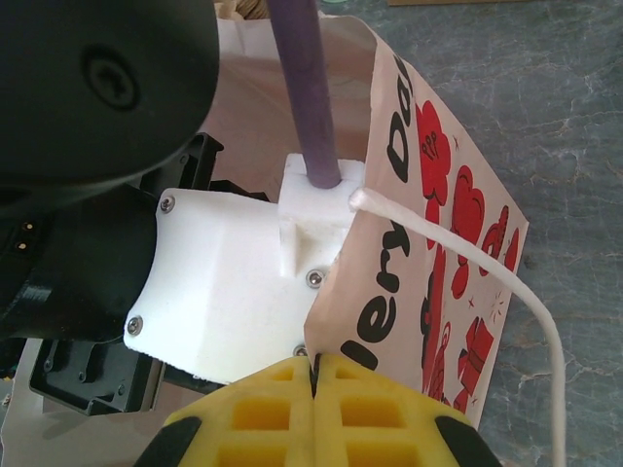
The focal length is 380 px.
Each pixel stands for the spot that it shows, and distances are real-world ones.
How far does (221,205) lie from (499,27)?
0.396 m

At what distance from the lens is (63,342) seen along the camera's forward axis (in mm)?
146

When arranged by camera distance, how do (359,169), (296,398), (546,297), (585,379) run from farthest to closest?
1. (546,297)
2. (585,379)
3. (359,169)
4. (296,398)

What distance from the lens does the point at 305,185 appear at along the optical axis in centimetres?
9.3

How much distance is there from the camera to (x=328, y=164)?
0.085 meters

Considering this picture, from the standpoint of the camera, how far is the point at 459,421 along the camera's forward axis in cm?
6.1

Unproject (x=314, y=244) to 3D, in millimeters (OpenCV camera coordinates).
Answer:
(0, 4, 105)

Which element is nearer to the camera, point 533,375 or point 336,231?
point 336,231

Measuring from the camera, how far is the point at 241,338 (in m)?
0.107

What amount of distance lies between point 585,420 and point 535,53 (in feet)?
1.044

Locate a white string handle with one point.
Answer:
(523, 293)

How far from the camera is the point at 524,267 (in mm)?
314

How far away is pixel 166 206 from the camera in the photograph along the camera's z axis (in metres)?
0.128

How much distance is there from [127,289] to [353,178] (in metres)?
0.079

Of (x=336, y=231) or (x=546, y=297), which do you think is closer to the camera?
(x=336, y=231)

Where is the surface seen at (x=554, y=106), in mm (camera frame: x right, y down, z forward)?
(215, -111, 339)

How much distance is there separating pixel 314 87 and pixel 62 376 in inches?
5.79

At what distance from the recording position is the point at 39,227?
96 millimetres
